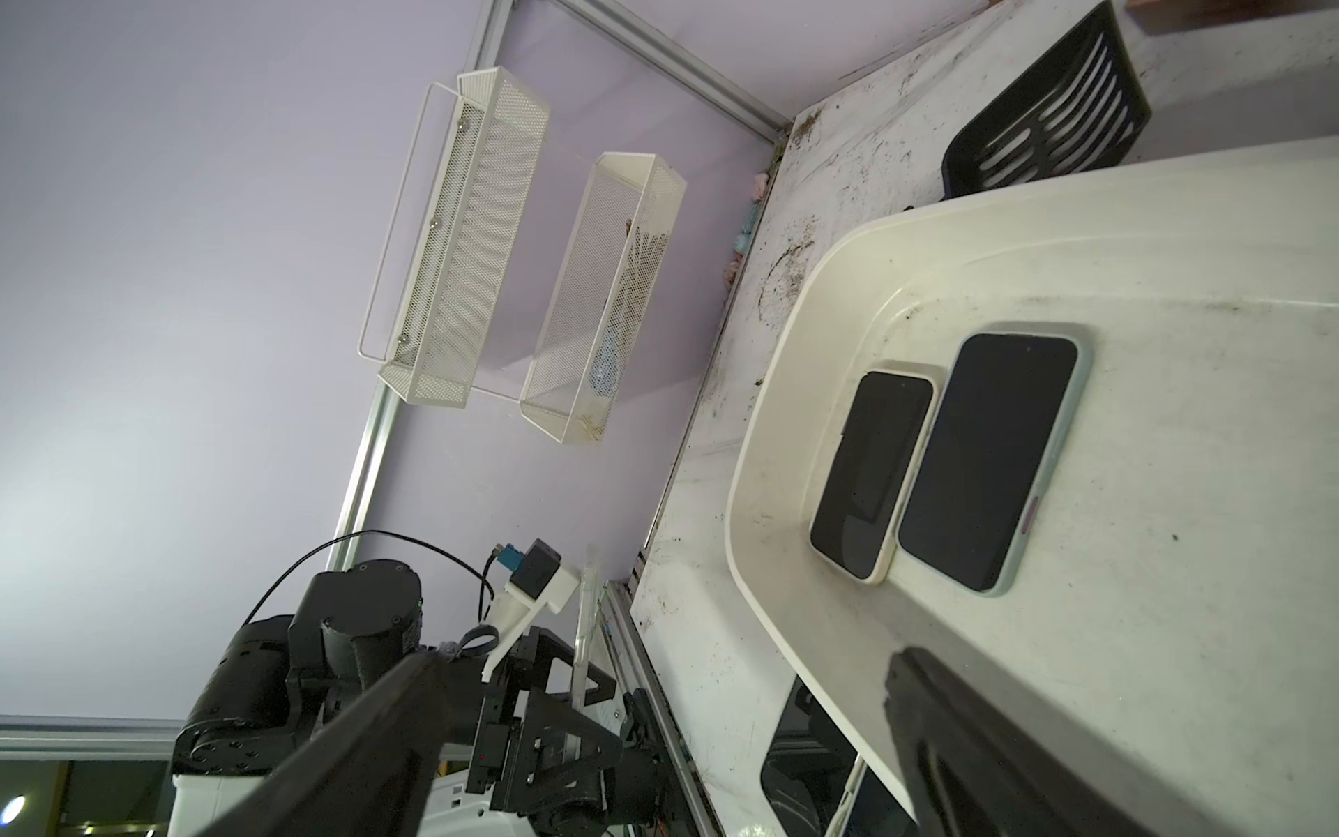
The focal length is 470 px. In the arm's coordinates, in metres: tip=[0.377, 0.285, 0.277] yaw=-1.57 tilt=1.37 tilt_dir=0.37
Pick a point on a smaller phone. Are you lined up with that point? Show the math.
Smaller phone: at (870, 476)
Going straight down, the gripper lands at: (1205, 758)
Error right in the picture ≈ -0.103 m
Error up in the picture ≈ 0.178 m
Picture right, in the arm's axes = (cos(yaw), sin(yaw)) = (cos(-1.57), sin(-1.57)) = (0.001, -1.000)
Picture up, in the arm's axes = (-sin(yaw), cos(yaw)) = (1.000, 0.001)
Move = error right * picture right + error up * picture up = -0.103 * (0.001, -1.000) + 0.178 * (1.000, 0.001) = (0.178, 0.103) m
New position = tip + move = (0.377, 0.285) + (0.178, 0.103) = (0.555, 0.388) m
Distance to move = sqrt(0.178^2 + 0.103^2) = 0.206 m
Lined up (within 0.02 m)? 0.206 >= 0.02, so no
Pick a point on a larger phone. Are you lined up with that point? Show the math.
Larger phone: at (992, 462)
Going straight down, the gripper lands at: (1205, 758)
Error right in the picture ≈ -0.020 m
Error up in the picture ≈ 0.143 m
Picture right, in the arm's axes = (cos(yaw), sin(yaw)) = (cos(-1.57), sin(-1.57)) = (0.001, -1.000)
Picture up, in the arm's axes = (-sin(yaw), cos(yaw)) = (1.000, 0.001)
Move = error right * picture right + error up * picture up = -0.020 * (0.001, -1.000) + 0.143 * (1.000, 0.001) = (0.143, 0.020) m
New position = tip + move = (0.377, 0.285) + (0.143, 0.020) = (0.520, 0.305) m
Distance to move = sqrt(0.143^2 + 0.020^2) = 0.144 m
Lined up (within 0.02 m)? 0.144 >= 0.02, so no
